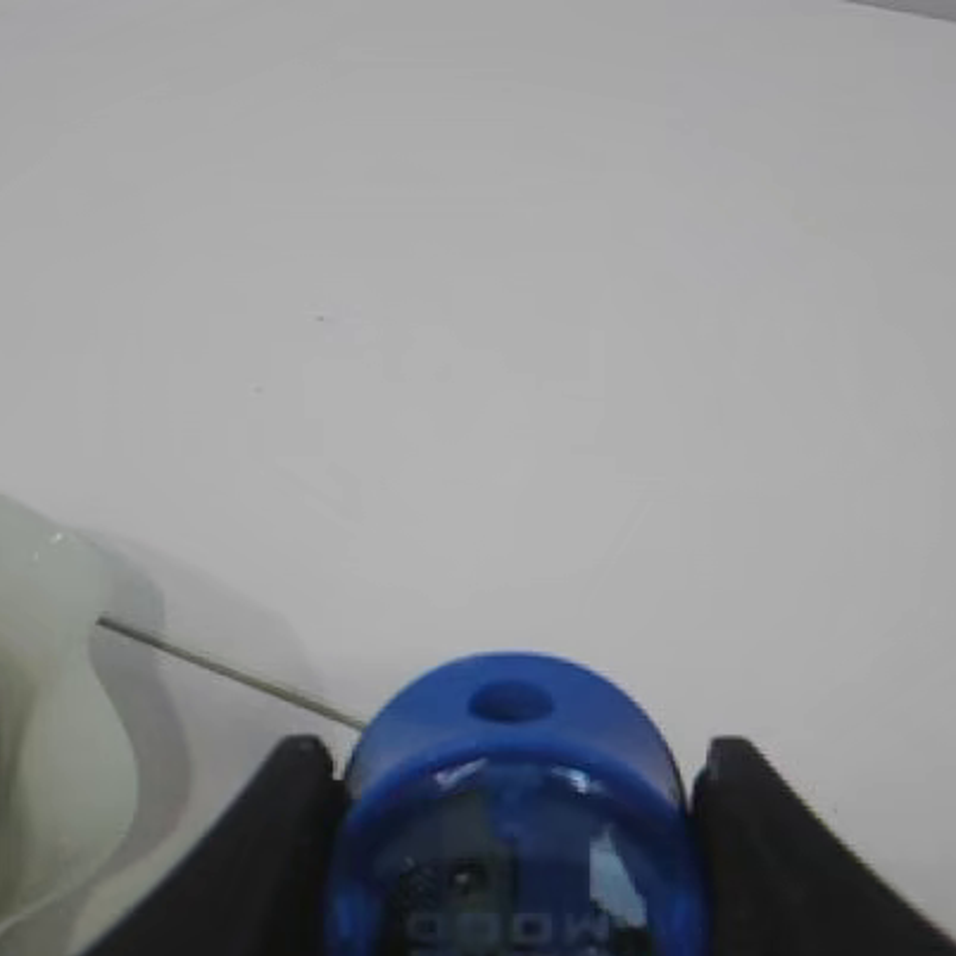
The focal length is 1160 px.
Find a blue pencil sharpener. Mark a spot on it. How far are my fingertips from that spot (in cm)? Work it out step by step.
Where the fingertips would meet: pixel (507, 769), depth ≈ 12.1 cm
Blue pencil sharpener: pixel (517, 897), depth ≈ 10.4 cm
Forward = object depth - fingertip depth = 10.4 - 12.1 = -1.7 cm
Right of the fingertips ≈ 0.1 cm
Down from the fingertips ≈ 0.8 cm
Total distance = √(forward² + right² + down²) = √((-1.7)² + 0.1² + 0.8²) = 1.9 cm
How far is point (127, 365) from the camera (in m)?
0.442
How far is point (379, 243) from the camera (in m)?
0.505
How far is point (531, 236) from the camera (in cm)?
51.2
